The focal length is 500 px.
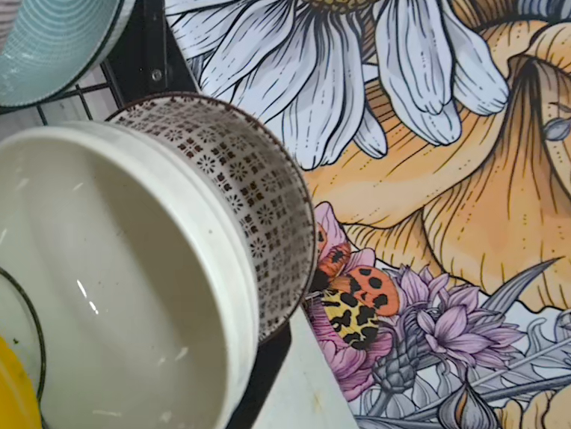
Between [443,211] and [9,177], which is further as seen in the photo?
[443,211]

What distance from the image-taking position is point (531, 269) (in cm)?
49.2

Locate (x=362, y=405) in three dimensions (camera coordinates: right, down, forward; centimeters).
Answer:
(7.1, 19.0, 58.9)

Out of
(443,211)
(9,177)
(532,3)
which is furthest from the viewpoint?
(443,211)

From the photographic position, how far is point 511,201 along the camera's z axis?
472 millimetres

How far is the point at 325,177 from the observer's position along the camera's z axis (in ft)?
1.61

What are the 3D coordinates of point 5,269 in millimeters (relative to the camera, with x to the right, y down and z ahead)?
(-116, 22, 187)

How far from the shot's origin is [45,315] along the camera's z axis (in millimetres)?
198

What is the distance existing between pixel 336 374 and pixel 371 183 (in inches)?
8.14

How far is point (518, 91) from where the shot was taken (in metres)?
0.44

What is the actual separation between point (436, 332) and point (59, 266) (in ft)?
1.33

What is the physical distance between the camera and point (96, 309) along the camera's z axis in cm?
20.8

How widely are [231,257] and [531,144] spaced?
368 mm

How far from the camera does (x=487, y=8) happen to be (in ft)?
1.38

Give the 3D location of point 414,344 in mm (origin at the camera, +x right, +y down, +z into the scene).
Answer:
(110, 116, 543)

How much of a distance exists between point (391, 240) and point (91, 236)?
0.34 meters

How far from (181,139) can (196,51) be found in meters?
0.33

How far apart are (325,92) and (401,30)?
68 millimetres

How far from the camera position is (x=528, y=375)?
20.91 inches

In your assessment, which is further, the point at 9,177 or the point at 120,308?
the point at 120,308

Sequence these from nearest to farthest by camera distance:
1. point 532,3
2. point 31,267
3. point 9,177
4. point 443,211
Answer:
1. point 9,177
2. point 31,267
3. point 532,3
4. point 443,211

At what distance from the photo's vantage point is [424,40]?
43.4 cm
